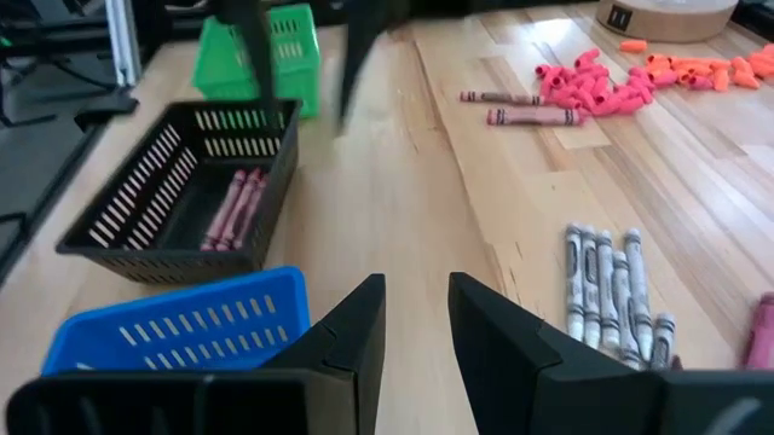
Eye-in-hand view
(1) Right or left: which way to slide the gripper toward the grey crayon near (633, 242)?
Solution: Right, that's it.
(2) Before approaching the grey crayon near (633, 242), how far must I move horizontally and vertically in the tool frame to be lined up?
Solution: In gripper coordinates, pointing the fingers straight at the grey crayon near (633, 242) calls for a shift of 5.9 inches to the right and 1.8 inches down.
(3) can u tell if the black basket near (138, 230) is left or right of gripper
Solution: Confirmed: left.
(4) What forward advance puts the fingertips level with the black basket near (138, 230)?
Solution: That'd be 6.0 inches.
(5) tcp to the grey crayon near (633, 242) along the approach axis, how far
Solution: Roughly 5.4 inches ahead of the tips.
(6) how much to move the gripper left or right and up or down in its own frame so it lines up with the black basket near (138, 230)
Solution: You'd move 7.0 inches to the left and 1.8 inches down.
